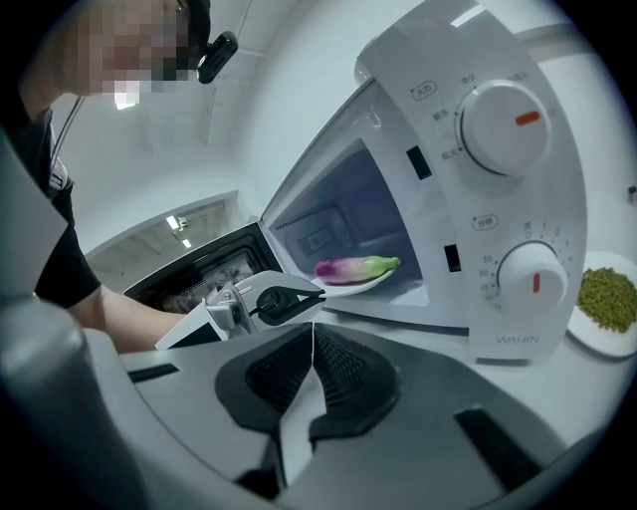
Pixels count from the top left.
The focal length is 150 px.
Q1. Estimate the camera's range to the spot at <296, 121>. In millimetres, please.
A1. 1201 millimetres

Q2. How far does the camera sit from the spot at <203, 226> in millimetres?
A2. 4027 millimetres

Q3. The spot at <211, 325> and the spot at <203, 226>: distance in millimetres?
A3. 5244 millimetres

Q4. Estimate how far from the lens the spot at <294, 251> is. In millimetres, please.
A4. 381 millimetres

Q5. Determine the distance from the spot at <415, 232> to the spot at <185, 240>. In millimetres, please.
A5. 5557 millimetres

